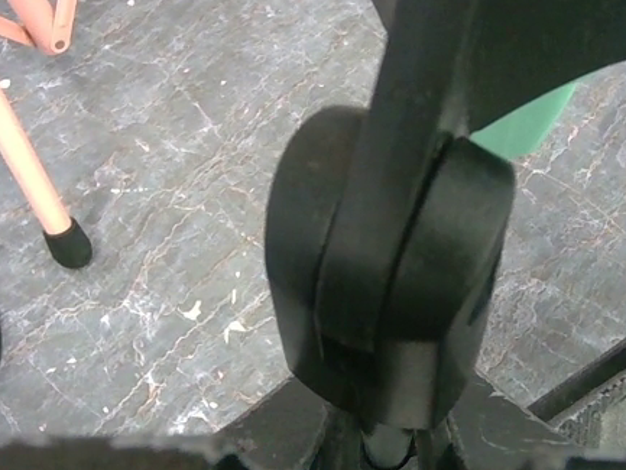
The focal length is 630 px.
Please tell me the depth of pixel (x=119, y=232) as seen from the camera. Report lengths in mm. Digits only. 372
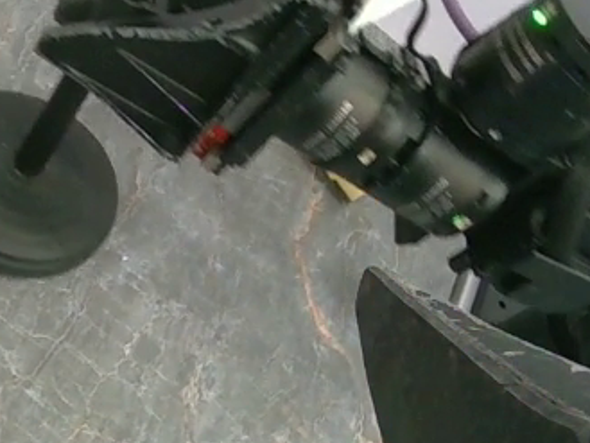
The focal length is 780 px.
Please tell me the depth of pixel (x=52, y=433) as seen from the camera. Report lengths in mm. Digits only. 353
